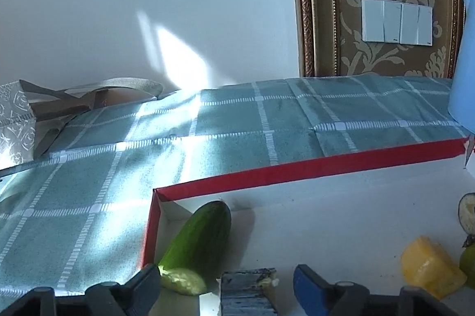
Question: If we cropped this photo down to only its left half, would the patterned bag @ (3, 127) still be in it?
[A] no
[B] yes
Answer: B

Question: Suppose the patterned bag @ (3, 127) gets nudged to the right in the picture; would it end up more centred?
[A] no
[B] yes
Answer: B

